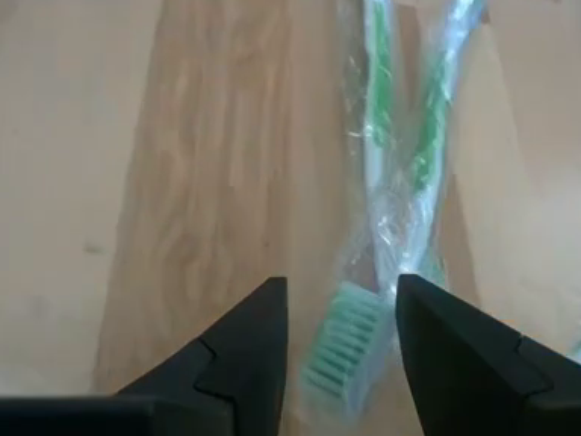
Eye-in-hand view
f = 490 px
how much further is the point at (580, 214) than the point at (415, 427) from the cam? My estimate is 4.5 cm.
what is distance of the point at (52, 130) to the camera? Around 14.0 cm.
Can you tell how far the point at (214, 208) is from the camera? That's 14.1 cm.
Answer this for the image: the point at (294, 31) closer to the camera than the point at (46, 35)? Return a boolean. False
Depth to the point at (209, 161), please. Around 14.8 cm.
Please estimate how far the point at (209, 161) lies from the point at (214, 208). Somewhere around 1.6 cm.
